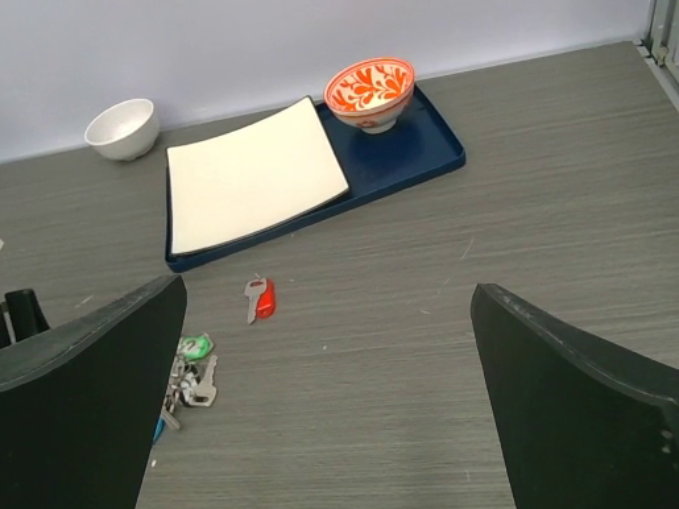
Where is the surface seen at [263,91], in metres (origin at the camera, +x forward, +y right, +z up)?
(0.775, -0.117, 0.249)

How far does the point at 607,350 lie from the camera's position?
93 millimetres

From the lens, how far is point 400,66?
633 millimetres

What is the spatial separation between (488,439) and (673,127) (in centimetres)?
38.5

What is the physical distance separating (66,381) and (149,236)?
1.899ft

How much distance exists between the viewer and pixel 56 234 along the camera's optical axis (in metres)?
0.690

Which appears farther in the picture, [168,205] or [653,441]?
[168,205]

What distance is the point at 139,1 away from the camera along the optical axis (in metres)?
0.681

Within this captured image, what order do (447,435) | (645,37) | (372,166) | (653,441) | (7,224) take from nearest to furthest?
(653,441)
(447,435)
(372,166)
(645,37)
(7,224)

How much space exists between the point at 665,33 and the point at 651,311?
41.1 cm

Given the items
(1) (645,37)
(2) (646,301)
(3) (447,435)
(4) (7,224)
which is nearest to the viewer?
(3) (447,435)

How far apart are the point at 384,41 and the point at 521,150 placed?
10.50 inches

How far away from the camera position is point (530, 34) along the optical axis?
675 mm

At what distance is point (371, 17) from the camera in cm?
67.6

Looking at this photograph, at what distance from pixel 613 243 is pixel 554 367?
0.415 metres

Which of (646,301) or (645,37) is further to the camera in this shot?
(645,37)

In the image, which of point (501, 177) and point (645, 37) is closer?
point (501, 177)

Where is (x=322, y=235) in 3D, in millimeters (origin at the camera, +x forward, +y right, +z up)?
(557, -19, 21)

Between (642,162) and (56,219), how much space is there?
28.74 inches

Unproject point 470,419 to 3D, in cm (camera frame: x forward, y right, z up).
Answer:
(39.3, 9.8, -12.4)

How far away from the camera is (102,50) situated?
2.427 ft

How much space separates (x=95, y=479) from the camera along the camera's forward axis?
98mm

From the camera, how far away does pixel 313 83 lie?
75.9 cm
